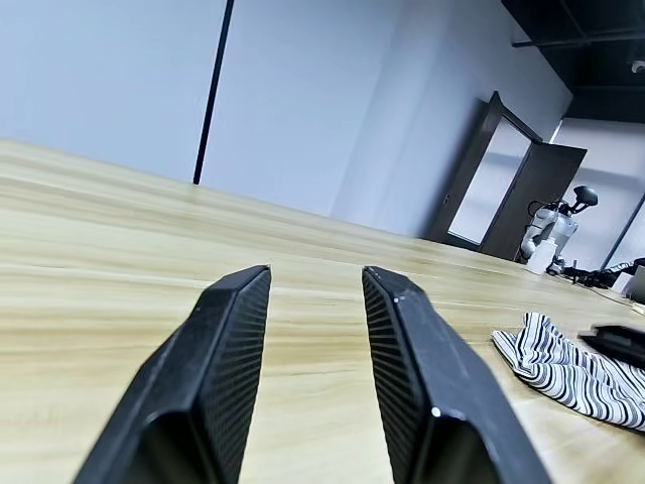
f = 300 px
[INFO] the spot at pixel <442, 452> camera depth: 5.2 centimetres
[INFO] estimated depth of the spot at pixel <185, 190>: 62.0 centimetres
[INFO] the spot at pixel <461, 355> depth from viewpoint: 5.9 centimetres
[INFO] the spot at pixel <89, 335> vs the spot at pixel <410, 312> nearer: the spot at pixel <410, 312>
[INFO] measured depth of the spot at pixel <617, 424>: 30.5 centimetres
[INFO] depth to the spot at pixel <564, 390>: 32.0 centimetres
